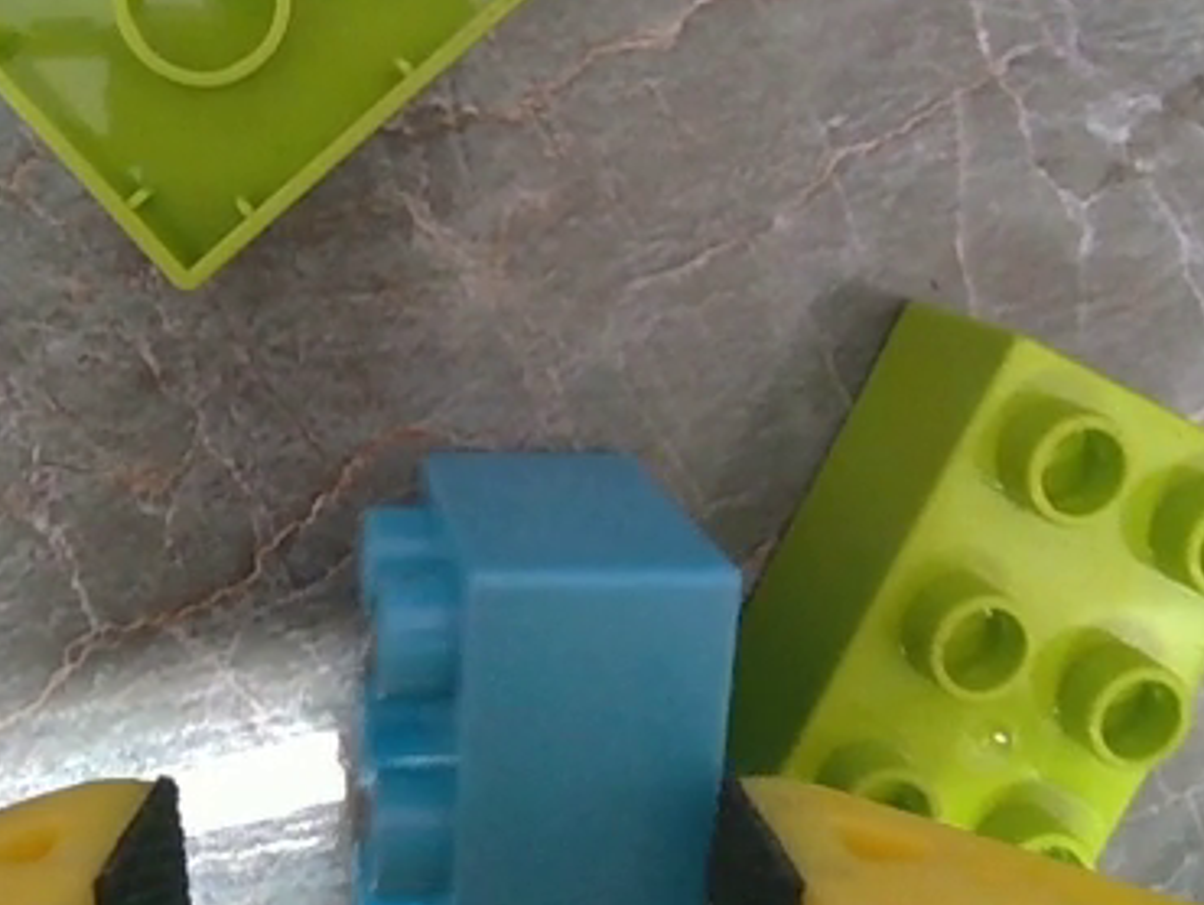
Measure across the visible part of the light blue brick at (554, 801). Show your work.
Actual size: about 2.5 cm
Edge pixels: (358, 798), (712, 805)
Size in the image = sqrt((712 - 358)^2 + (805 - 798)^2) = 354 px
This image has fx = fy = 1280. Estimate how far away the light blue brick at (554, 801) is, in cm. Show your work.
Distance = focal length * actual size / size in the image = 1280 * 2.5 / 354 = 9.0 cm
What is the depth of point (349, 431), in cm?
11.5
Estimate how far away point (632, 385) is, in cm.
11.7
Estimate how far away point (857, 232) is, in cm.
11.7
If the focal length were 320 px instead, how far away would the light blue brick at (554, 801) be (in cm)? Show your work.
Distance = focal length * actual size / size in the image = 320 * 2.5 / 354 = 2.3 cm
